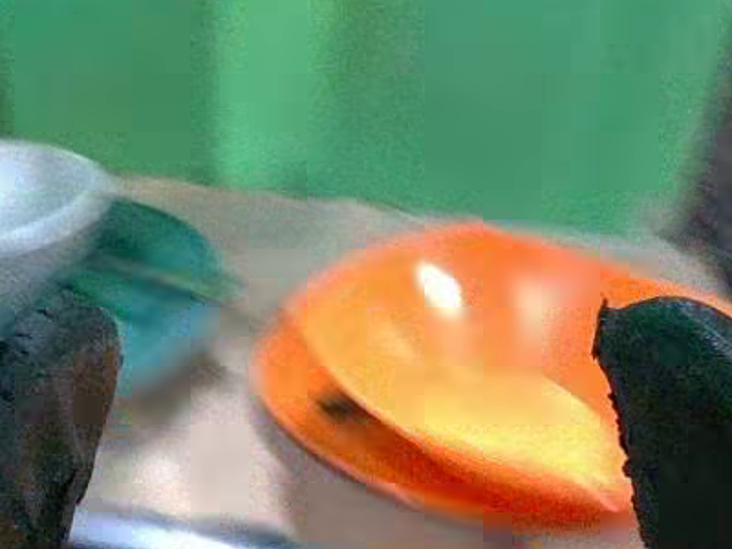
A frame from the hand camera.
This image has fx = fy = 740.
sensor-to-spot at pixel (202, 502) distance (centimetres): 28.6
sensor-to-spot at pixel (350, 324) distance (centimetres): 32.1
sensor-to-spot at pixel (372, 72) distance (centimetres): 50.0
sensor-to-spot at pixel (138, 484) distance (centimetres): 29.0
